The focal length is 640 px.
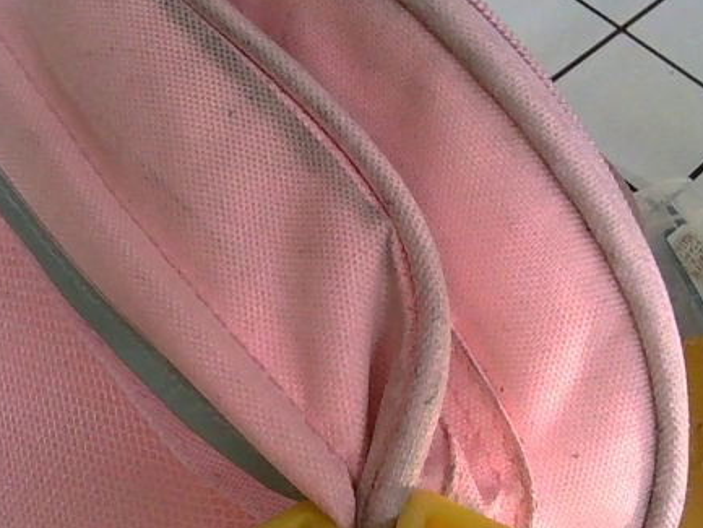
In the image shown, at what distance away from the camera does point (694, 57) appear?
0.417 meters

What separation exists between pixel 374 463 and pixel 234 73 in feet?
0.198

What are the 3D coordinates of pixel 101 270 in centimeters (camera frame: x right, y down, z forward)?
(-3.9, 0.1, 10.0)

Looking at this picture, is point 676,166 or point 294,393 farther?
point 676,166

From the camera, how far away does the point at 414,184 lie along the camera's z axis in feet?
0.333

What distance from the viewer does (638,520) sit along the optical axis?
10.8 cm

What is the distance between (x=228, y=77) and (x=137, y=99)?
0.053 ft

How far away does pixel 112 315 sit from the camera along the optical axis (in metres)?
0.101

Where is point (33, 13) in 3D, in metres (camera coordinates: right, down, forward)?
(-0.055, -0.043, 0.111)

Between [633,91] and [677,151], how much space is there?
0.049 meters

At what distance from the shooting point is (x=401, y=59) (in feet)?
0.326

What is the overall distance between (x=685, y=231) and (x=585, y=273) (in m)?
0.269

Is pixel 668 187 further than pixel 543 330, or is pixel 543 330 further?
pixel 668 187

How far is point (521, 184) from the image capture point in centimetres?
9.7

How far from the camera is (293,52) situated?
0.106 m

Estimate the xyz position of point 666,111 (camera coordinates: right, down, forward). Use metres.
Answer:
(0.190, -0.092, 0.393)

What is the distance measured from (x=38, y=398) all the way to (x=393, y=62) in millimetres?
88

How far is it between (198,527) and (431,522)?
0.158ft

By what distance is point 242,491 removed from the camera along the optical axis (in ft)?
0.326

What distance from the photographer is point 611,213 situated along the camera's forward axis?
3.78 inches
